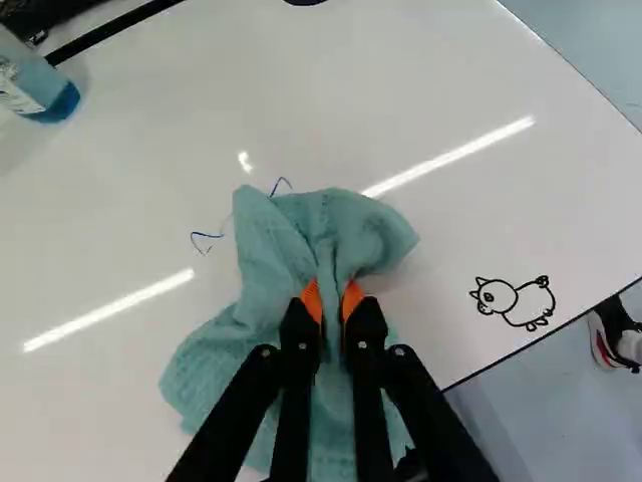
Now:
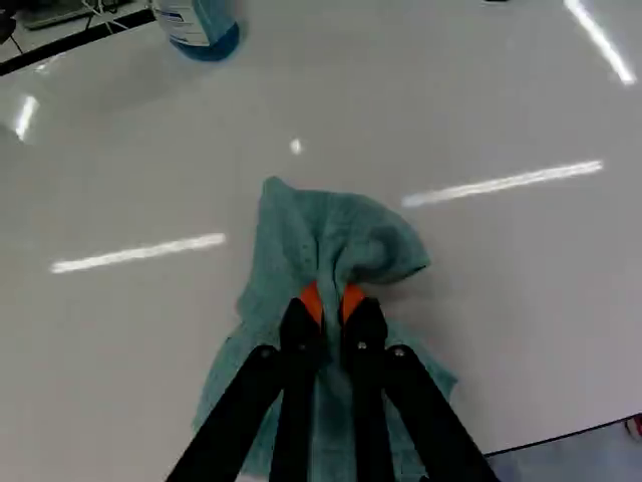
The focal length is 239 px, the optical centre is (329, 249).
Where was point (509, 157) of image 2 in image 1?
[331, 154]
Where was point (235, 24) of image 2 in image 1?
[69, 84]
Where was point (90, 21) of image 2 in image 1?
out of view
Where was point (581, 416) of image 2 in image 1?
hidden
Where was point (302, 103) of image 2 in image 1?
[139, 144]
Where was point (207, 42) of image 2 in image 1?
[41, 108]
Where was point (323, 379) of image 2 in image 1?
moved
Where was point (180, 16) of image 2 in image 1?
[5, 92]
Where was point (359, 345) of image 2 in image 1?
on the gripper
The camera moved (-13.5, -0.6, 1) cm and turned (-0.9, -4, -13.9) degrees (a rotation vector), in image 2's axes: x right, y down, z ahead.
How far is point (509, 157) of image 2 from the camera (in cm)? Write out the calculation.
Same point in image 1: (331, 154)
Lens distortion: small
With the camera's turn undone = (331, 154) rotated by (0.9, 4, 13.9) degrees = (371, 154)
Parallax in x = 371 - 509 = -138 px
Pixels from centre = 371 - 329 = 42 px
Depth = (focal length * move right - pixels from centre * move ahead) / parallax = (239 * (-13.5) - 42 * 1) / (-138) = (-3226.5 - 42) / (-138) = -3268.5 / (-138) = 23.7 cm
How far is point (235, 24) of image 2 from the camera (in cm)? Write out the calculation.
Same point in image 1: (69, 84)
Lens distortion: too large to triangulate
Estimated depth: about 30.0 cm
